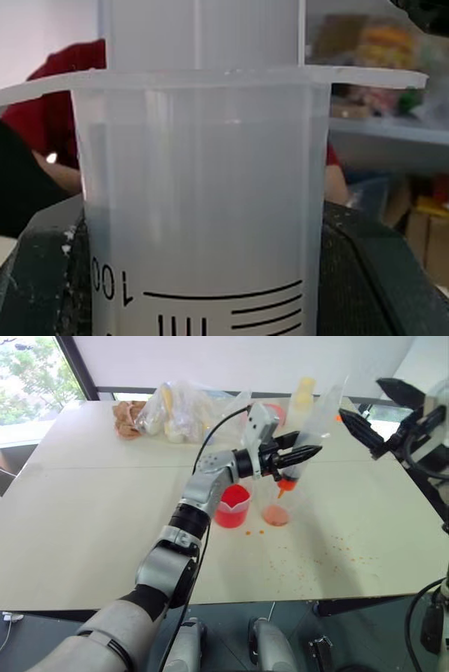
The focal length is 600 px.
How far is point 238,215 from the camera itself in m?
0.080

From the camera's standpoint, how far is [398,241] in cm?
8.5

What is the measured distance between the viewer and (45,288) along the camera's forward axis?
0.071 m

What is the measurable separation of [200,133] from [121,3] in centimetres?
2.3

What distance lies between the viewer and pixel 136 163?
0.259 feet

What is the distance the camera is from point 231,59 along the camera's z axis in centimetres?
8.2

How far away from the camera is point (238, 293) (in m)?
0.080

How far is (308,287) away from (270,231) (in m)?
0.011

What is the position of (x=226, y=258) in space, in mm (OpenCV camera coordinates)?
(0, 12, 80)

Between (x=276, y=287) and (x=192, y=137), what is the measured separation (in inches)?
0.93

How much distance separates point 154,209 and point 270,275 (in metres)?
0.018

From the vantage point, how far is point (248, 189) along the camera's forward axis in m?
0.080

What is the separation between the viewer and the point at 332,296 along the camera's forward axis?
0.088 meters

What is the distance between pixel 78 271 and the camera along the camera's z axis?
0.082 metres

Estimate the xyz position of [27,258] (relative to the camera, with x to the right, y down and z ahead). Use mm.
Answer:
(-26, 12, 76)

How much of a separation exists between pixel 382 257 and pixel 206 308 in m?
0.024

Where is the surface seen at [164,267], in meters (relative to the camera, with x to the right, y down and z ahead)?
(-0.008, 0.013, 0.080)
